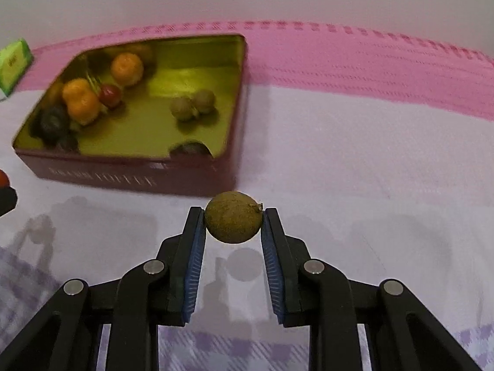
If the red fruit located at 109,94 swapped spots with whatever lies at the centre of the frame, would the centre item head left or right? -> left
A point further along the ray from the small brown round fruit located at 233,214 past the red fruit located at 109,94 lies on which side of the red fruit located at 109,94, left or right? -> left
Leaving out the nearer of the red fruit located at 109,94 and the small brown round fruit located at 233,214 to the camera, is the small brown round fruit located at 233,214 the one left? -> no
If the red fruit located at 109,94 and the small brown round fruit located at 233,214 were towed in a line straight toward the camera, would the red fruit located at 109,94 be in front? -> no
